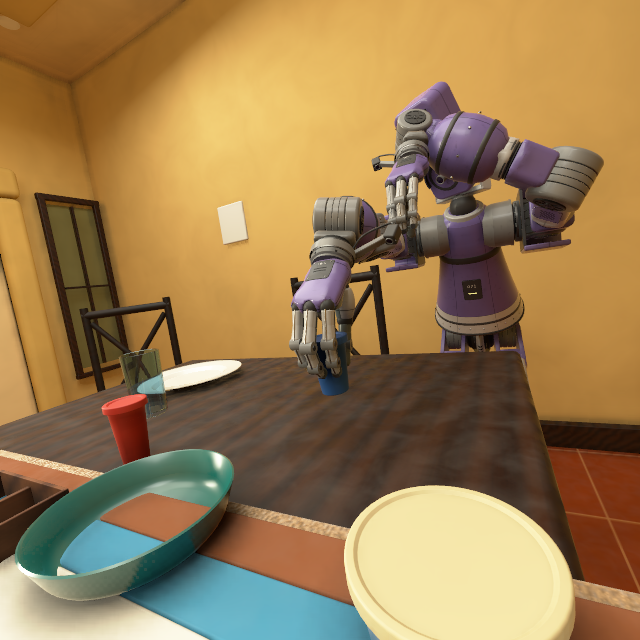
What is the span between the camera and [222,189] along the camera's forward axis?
2433 mm

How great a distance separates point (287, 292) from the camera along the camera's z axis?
2.330 m

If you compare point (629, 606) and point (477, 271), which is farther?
point (477, 271)

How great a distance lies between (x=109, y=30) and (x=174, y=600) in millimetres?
3517

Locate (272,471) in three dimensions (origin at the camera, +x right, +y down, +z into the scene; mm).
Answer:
(-54, 172, 385)

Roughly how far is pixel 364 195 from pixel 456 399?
66.92 inches

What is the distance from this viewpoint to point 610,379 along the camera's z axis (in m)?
1.607

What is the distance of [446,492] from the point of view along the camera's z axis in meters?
0.215

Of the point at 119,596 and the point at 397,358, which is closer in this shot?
the point at 119,596

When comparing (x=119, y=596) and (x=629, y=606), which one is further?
(x=119, y=596)

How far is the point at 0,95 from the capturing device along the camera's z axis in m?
2.542

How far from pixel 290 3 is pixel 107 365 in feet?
10.079

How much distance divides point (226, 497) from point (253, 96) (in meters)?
2.523

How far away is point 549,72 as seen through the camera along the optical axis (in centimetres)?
152.4

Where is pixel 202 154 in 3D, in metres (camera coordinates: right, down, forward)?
(-0.852, -1.200, 2.462)

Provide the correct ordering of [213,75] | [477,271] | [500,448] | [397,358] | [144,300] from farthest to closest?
[144,300], [213,75], [477,271], [397,358], [500,448]

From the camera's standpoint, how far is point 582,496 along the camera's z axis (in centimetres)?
134.7

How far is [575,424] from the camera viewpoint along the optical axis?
5.461ft

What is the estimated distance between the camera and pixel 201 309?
8.914ft

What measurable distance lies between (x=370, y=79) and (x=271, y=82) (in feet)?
2.168

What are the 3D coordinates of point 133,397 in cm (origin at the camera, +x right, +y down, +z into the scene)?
(-25.5, 10.6, 46.5)

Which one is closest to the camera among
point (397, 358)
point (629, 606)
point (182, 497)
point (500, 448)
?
point (629, 606)

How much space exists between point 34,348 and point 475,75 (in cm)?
329.7
